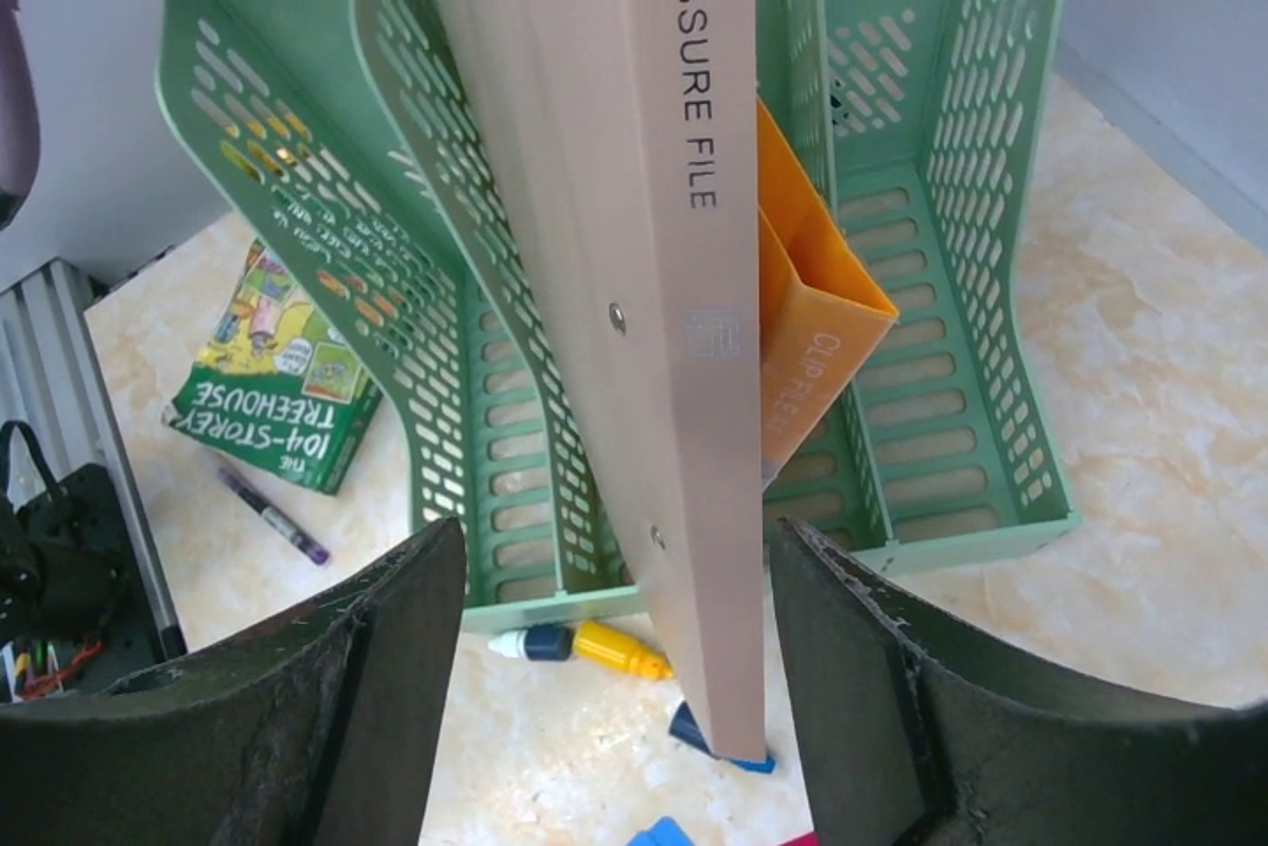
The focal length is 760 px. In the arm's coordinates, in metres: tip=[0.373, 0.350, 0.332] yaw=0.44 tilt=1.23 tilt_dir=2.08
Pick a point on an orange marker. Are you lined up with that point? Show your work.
Orange marker: pixel (603, 644)
Where the gripper would land if it went straight down: (731, 650)
Error right in the picture ≈ -0.072 m
Error up in the picture ≈ 0.003 m
Picture right, in the arm's axes = (cos(yaw), sin(yaw)) = (cos(0.44), sin(0.44)) = (0.905, 0.426)
Picture up, in the arm's axes = (-sin(yaw), cos(yaw)) = (-0.426, 0.905)
Move = error right × picture right + error up × picture up = -0.072 × (0.905, 0.426) + 0.003 × (-0.426, 0.905) = (-0.066, -0.028) m
Target = tip + move = (0.373, 0.350) + (-0.066, -0.028) = (0.307, 0.322) m
Distance to move = √((-0.066)² + (-0.028)²) = 0.072 m
Lined up (within 0.02 m)? 0.072 ≥ 0.02, so no
